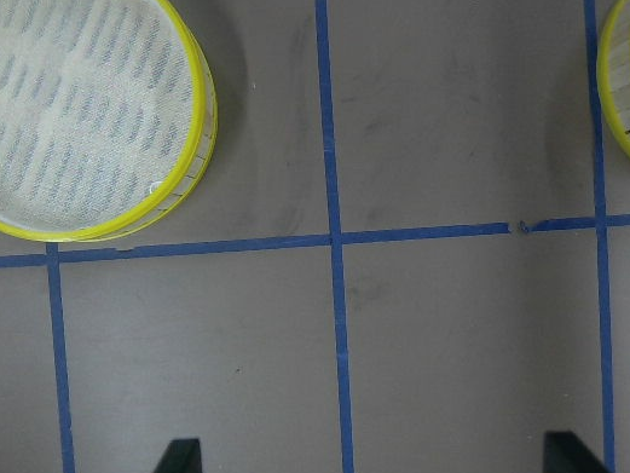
Q1. how about pixel (396, 434), is it farther than 100 cm from the camera
True or false?
A1. False

Q2. For this image, determine the depth of pixel (357, 130). In cm, please.
A2. 48.5

Q3. Please tell me the depth of pixel (389, 3) as seen from the camera. In cm, please.
A3. 48.1

Q4. In this picture, how far from the camera is pixel (495, 200), in cm?
A4. 48.9

Q5. How far from the camera would you say pixel (232, 81) is, in cm?
A5. 48.1

Q6. dist pixel (420, 309) to pixel (389, 3), in cm?
A6. 26.8

